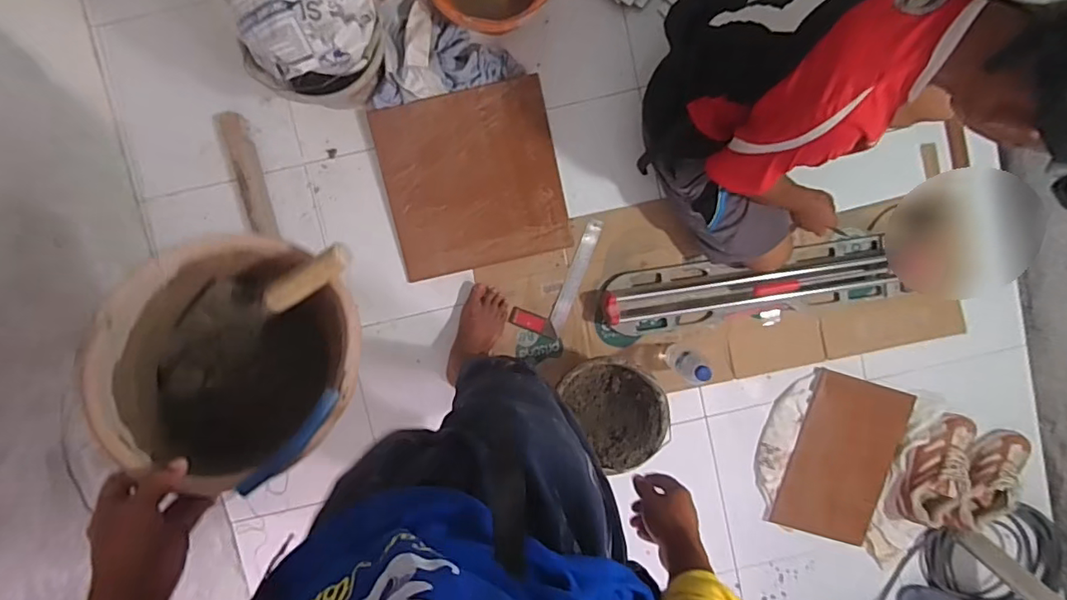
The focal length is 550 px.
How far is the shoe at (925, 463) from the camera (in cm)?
129.7
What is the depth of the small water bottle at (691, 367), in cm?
121.1
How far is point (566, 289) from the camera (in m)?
1.301
